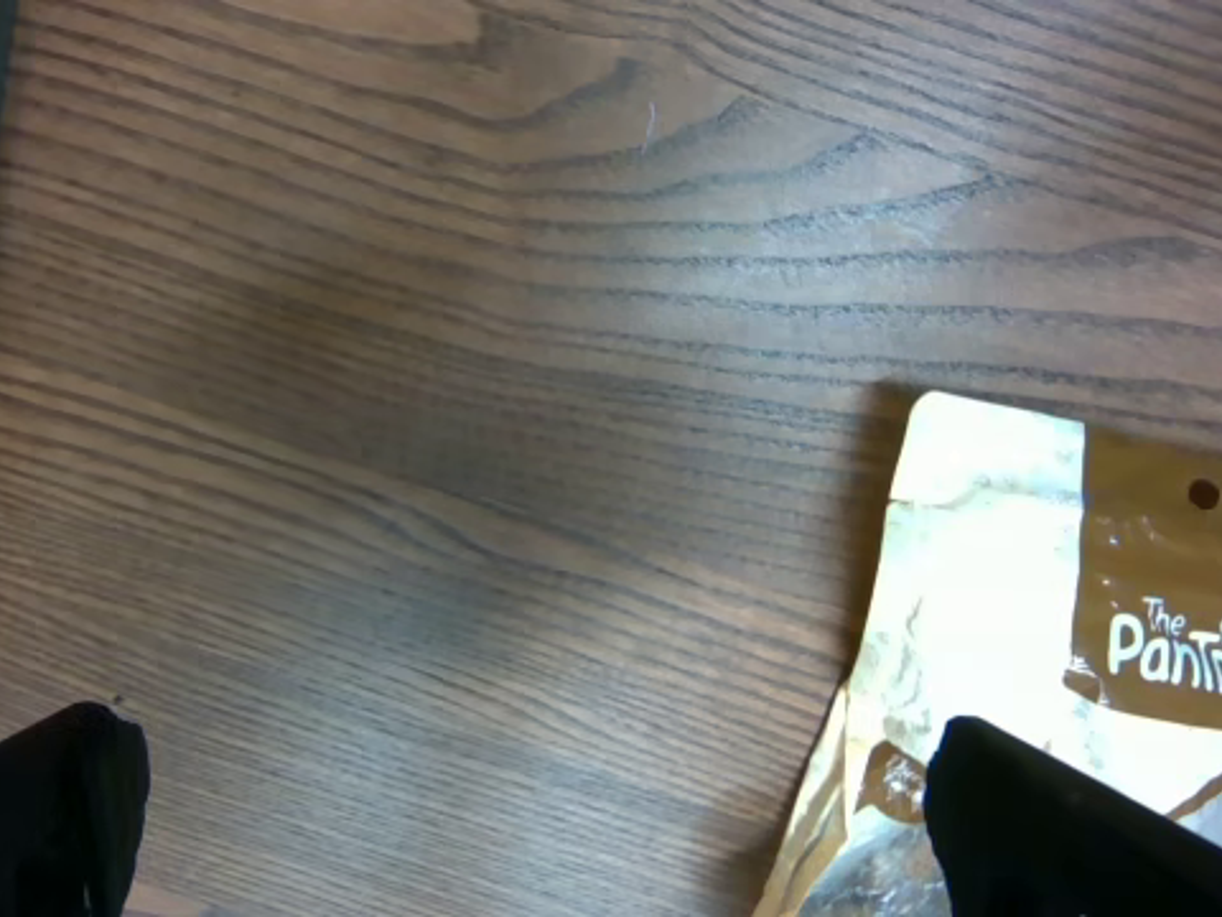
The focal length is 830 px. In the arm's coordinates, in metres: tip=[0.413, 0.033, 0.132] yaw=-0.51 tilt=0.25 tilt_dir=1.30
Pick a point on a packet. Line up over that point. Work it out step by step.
Packet: pixel (1103, 602)
Where the gripper would land: (555, 476)
Gap right in the image ≈ 0.134 m
Gap up in the image ≈ -0.020 m
Image right, in the arm's axes = (cos(yaw), sin(yaw)) = (cos(-0.51), sin(-0.51)) = (0.873, -0.488)
Image up, in the arm's axes = (-sin(yaw), cos(yaw)) = (0.488, 0.873)
Move = gap right · image right + gap up · image up = 0.134 · (0.873, -0.488) + (-0.020) · (0.488, 0.873) = (0.107, -0.083) m
Goal = tip + move = (0.413, 0.033) + (0.107, -0.083) = (0.520, -0.050) m
Length of the move = √(0.107² + (-0.083)²) = 0.135 m
Lined up before the move (within 0.02 m)? 0.135 ≥ 0.02, so no
